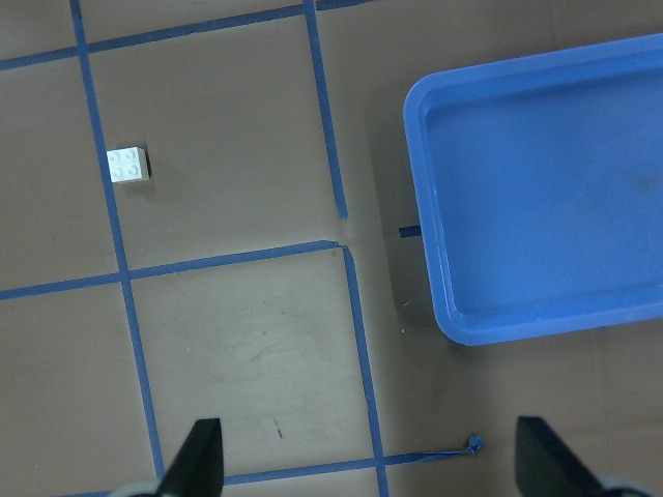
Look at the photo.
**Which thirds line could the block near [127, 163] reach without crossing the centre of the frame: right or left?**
Left

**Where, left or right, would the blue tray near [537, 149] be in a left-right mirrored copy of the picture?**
Left

